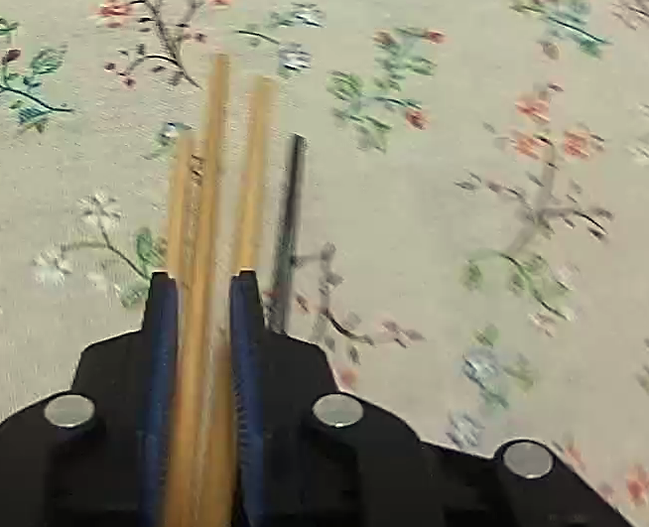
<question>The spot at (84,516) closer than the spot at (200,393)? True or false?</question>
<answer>True</answer>
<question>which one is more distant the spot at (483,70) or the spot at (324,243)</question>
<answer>The spot at (483,70)</answer>
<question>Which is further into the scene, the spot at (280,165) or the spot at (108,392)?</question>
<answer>The spot at (280,165)</answer>
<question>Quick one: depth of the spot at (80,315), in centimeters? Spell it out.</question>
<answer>Fifteen centimetres</answer>
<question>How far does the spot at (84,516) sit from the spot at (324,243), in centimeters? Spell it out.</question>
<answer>Eleven centimetres</answer>
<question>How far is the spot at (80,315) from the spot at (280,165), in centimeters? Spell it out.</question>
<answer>Seven centimetres</answer>
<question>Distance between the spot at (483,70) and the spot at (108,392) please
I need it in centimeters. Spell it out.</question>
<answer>Sixteen centimetres</answer>
